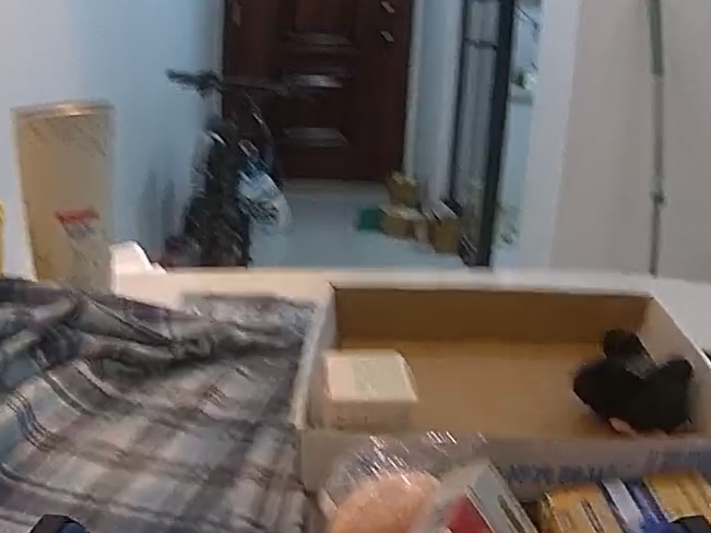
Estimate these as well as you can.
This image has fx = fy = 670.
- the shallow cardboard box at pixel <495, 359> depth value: 454mm
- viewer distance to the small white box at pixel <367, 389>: 319mm
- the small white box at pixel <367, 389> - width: 44mm
